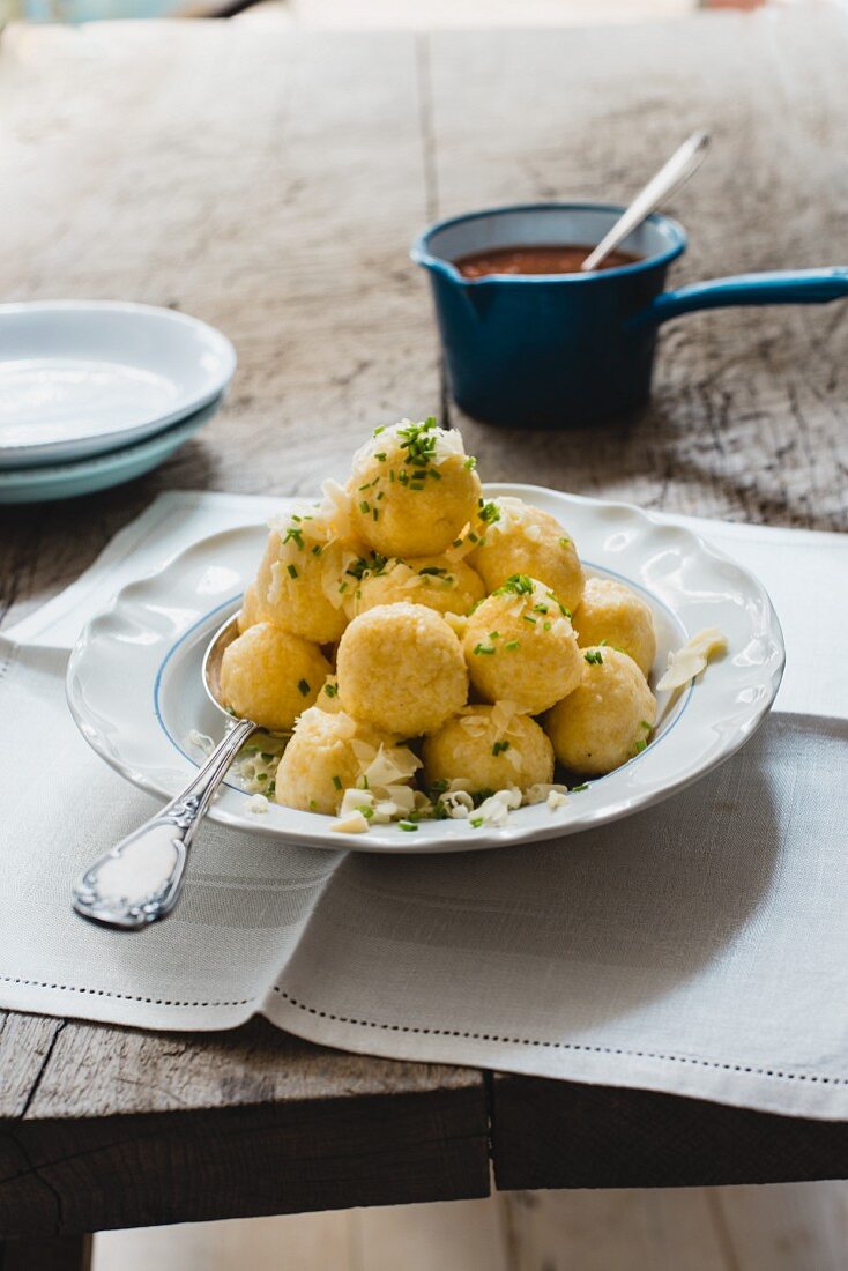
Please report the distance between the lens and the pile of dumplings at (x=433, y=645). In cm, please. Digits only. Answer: 74.2
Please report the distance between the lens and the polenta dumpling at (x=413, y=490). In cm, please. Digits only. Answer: 78.1
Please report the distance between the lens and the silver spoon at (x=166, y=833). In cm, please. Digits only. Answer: 69.9
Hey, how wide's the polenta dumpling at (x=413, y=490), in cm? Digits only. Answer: 5.0
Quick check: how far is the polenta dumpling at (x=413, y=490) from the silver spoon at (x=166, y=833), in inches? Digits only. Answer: 6.7
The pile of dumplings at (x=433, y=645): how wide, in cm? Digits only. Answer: 16.0
